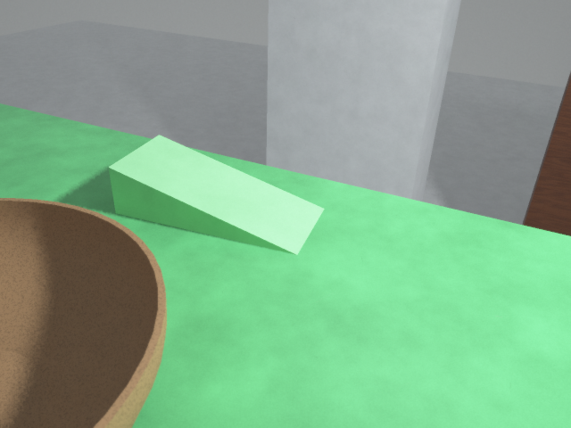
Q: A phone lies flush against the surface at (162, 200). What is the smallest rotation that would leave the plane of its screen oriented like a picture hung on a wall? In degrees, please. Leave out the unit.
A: 0
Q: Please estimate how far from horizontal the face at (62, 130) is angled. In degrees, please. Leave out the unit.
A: 0
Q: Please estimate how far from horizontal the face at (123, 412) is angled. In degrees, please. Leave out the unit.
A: 89
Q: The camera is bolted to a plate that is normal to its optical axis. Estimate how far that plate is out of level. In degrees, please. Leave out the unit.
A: 59
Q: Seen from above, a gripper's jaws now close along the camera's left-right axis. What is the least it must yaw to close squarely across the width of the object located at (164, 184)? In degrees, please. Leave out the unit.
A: 72
